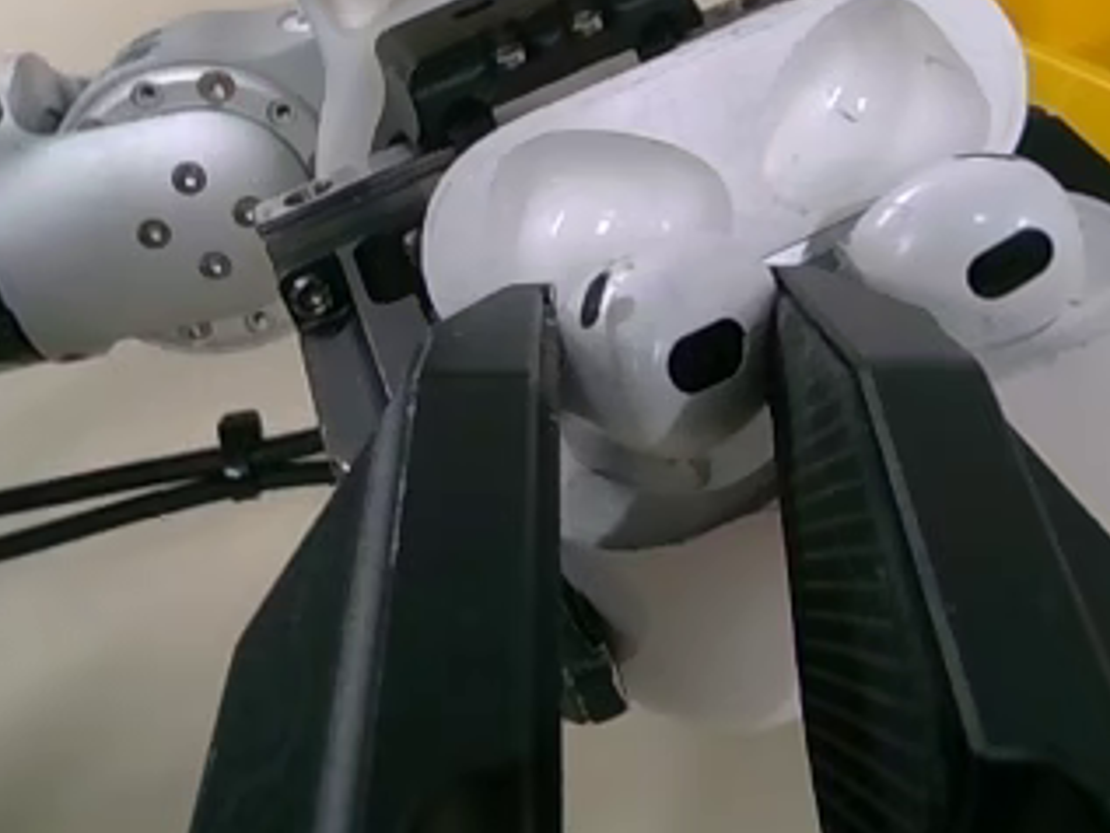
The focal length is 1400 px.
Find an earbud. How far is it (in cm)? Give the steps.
Location: (978, 239)
Edge pixels: (896, 188), (1072, 303)
Span in pixels = √((1072 − 896)² + (303 − 188)²) = 210 px
Real span ≈ 1.8 cm
Distance = focal length × real span / span in pixels = 1400 × 1.8 / 210 = 12.0 cm
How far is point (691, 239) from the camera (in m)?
0.112
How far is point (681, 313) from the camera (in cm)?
10.3
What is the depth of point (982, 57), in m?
0.123
